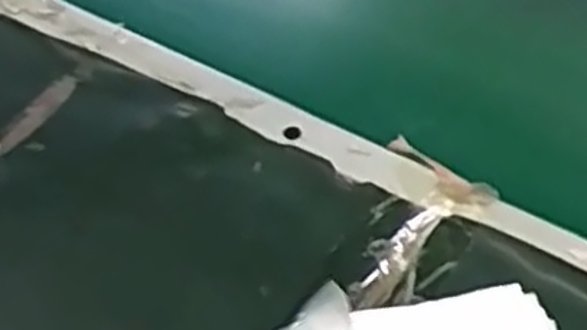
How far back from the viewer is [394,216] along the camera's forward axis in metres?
0.636

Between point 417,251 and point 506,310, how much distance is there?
11.4cm

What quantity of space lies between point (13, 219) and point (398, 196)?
270 mm

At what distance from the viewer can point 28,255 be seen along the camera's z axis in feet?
2.028

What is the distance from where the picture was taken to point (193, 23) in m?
1.701

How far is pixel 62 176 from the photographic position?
66.8cm

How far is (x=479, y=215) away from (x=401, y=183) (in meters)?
0.062

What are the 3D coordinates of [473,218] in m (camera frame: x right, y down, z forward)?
(0.123, 0.037, 0.628)

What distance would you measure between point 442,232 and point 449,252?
0.062ft

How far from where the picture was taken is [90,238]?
628 mm

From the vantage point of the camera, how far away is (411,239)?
614mm

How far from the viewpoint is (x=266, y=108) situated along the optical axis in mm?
720

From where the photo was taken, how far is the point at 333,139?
2.292ft

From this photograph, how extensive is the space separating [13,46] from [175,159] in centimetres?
19.6

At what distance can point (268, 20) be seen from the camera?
171.0 centimetres

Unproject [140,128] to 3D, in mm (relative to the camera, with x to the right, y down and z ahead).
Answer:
(-114, -26, 690)

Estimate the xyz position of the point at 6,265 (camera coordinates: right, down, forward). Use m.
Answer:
(-0.192, 0.068, 0.614)
